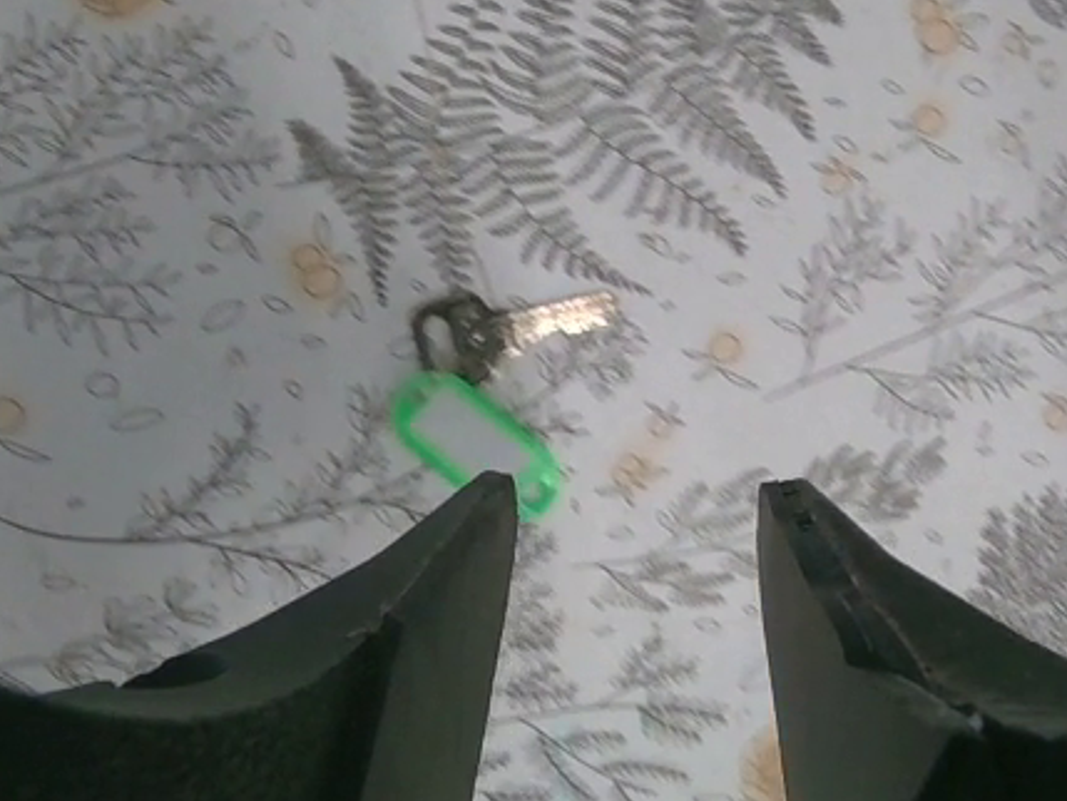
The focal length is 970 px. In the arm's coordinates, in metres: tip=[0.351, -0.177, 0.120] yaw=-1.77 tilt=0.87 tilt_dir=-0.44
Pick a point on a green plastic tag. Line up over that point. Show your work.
Green plastic tag: at (453, 426)
Spot straight below the gripper: (527, 433)
Offset right in the picture ≈ -0.019 m
Offset up in the picture ≈ 0.002 m
Picture right, in the arm's axes = (cos(yaw), sin(yaw)) = (cos(-1.77), sin(-1.77)) = (-0.198, -0.980)
Picture up, in the arm's axes = (-sin(yaw), cos(yaw)) = (0.980, -0.198)
Move = offset right × picture right + offset up × picture up = -0.019 × (-0.198, -0.980) + 0.002 × (0.980, -0.198) = (0.006, 0.018) m
New position = tip + move = (0.351, -0.177) + (0.006, 0.018) = (0.357, -0.159) m
Length of the move = √(0.006² + 0.018²) = 0.019 m
Lined up before moving (within 0.02 m)? 0.019 < 0.02, so yes
